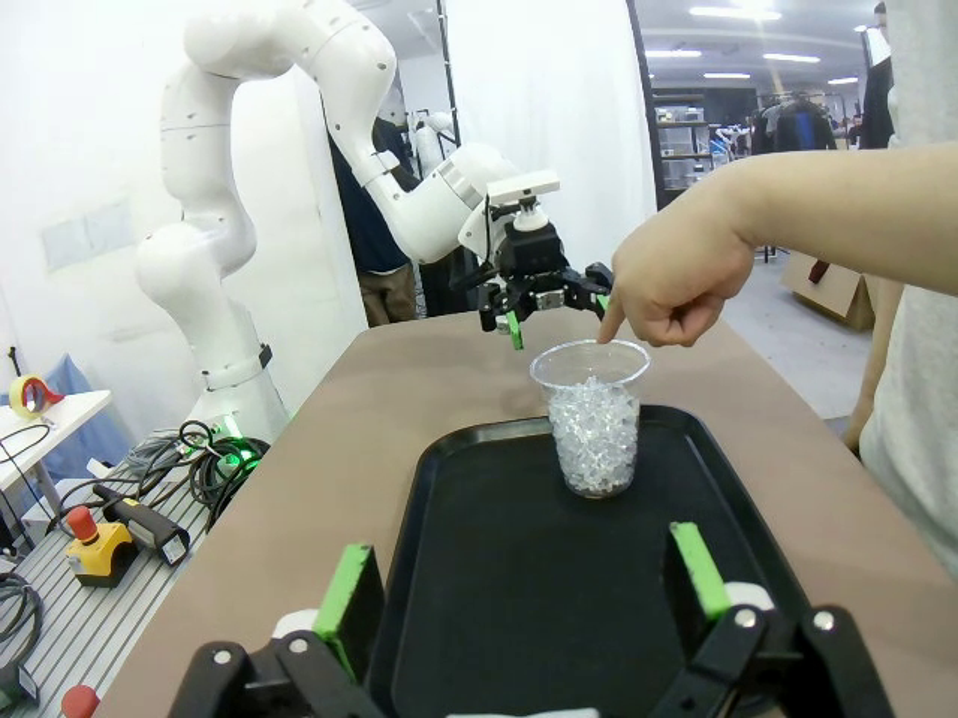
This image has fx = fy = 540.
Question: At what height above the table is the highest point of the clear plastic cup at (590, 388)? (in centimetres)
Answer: 10

